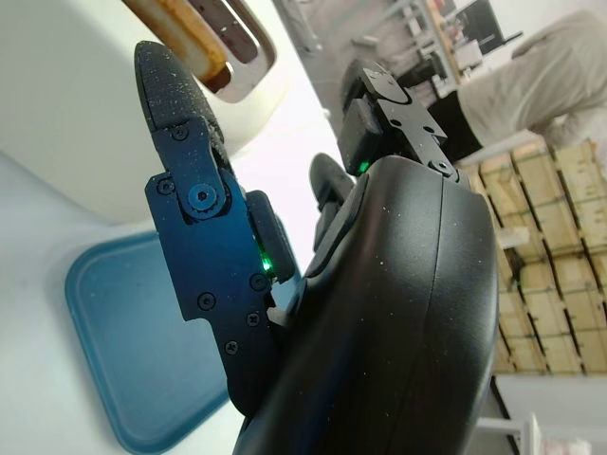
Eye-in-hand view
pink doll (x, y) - Not in the image
measured depth of pixel (73, 139) - 6.6 in
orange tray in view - No
pixel of the tray - (143, 371)
